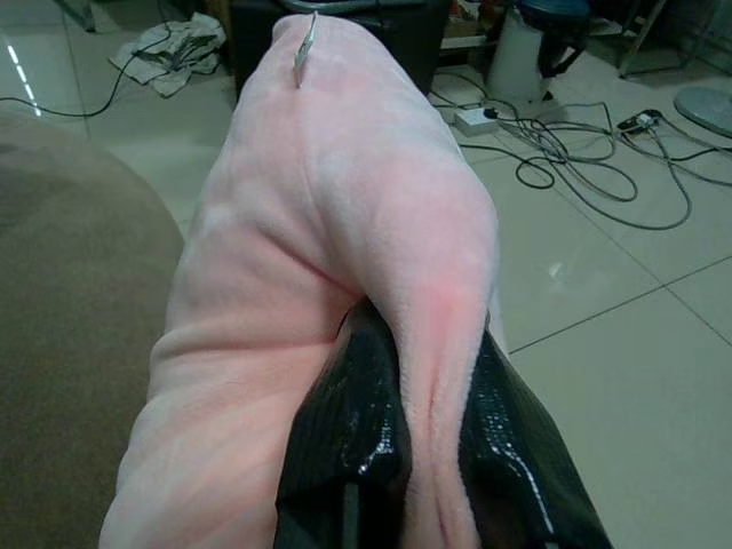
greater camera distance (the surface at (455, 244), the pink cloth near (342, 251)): pink cloth near (342, 251)
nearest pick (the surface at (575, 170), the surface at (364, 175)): surface at (364, 175)
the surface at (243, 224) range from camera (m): 0.12
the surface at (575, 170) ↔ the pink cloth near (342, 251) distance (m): 1.44
